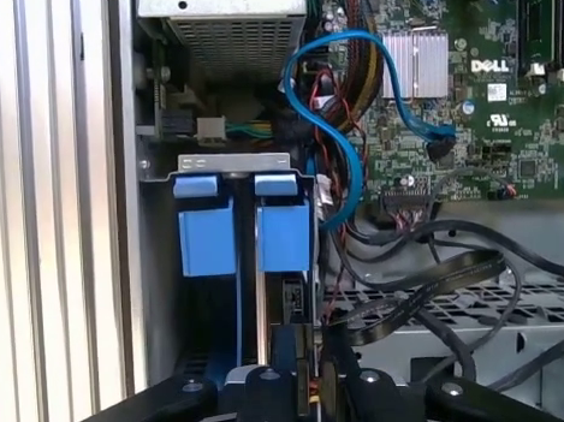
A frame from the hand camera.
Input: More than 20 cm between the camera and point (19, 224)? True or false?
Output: True
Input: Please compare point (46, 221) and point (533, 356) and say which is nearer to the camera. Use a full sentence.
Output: Weighing point (46, 221) against point (533, 356) for camera distance, the nearer is point (533, 356).
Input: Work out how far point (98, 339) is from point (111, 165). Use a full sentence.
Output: Going straight from point (98, 339) to point (111, 165) covers 12.5 cm.
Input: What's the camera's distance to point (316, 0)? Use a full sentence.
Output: The distance from the camera to point (316, 0) is 29.0 cm.
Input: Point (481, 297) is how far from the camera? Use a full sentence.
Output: From the lens, point (481, 297) is about 31.6 cm away.
